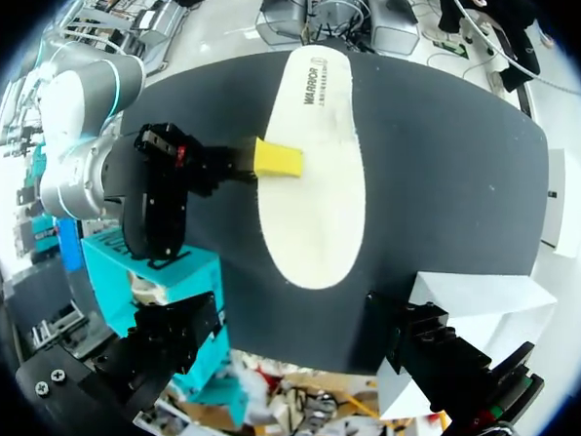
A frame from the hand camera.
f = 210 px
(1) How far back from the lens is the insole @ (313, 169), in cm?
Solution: 15.7 cm
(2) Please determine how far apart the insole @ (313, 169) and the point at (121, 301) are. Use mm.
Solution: 711 mm
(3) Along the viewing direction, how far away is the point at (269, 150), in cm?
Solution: 14.2 cm
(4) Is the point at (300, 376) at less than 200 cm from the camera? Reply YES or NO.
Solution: YES
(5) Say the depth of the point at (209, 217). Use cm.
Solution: 38.8 cm
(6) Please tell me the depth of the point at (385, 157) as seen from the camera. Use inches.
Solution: 11.6 in
